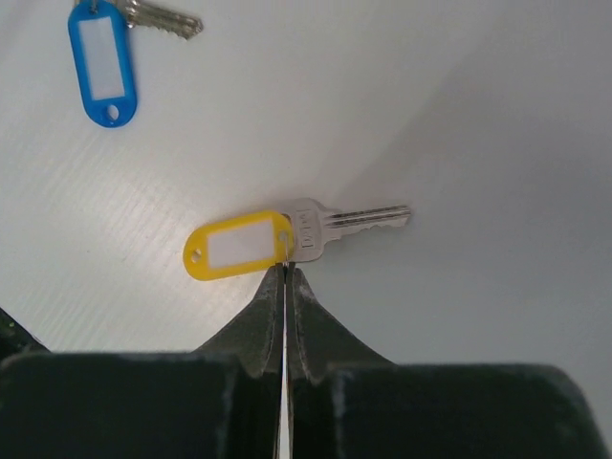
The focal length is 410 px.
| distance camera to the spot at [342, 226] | 6.3 in |
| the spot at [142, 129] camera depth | 6.5 in |
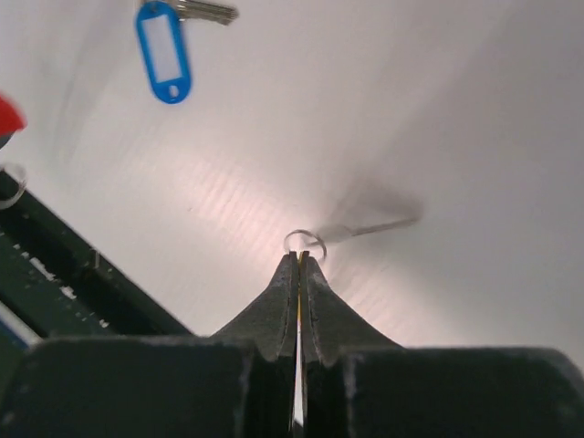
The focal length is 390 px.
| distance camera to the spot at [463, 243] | 6.8 in |
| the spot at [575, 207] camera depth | 6.2 in |
